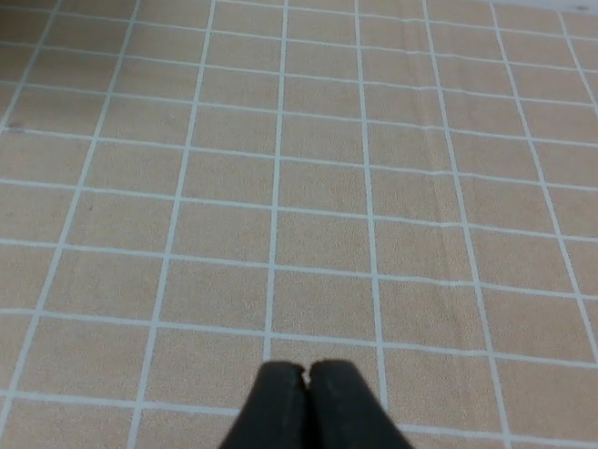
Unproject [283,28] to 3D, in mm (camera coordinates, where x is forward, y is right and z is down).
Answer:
(525, -10, -125)

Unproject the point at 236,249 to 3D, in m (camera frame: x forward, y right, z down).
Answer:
(0.378, -0.029, 0.011)

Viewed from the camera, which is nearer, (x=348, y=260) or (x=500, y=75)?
(x=348, y=260)

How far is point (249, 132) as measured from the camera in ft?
1.45

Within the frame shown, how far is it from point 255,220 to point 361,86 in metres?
0.14

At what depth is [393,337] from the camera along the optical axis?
13.81 inches

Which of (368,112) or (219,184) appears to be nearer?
(219,184)

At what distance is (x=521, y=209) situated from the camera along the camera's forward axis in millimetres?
420

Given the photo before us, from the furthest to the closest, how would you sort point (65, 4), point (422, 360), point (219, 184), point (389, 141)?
point (65, 4), point (389, 141), point (219, 184), point (422, 360)

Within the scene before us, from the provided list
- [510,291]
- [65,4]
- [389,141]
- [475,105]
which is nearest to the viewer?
[510,291]

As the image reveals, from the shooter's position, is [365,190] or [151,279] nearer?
[151,279]

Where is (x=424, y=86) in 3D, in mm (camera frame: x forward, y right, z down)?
(493, 75, -83)

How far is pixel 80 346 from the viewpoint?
33.0 cm

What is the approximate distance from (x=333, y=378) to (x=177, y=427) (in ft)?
0.70

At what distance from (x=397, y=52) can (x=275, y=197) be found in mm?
162

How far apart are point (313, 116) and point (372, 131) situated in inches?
1.35

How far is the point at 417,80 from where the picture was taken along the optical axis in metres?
0.50

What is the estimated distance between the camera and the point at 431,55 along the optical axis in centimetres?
51.9

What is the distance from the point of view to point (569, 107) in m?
0.49

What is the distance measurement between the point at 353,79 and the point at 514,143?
10.1cm

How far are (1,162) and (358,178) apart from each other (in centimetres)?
17.8

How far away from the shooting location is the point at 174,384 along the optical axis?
12.66 inches

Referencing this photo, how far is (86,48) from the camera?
48.4cm
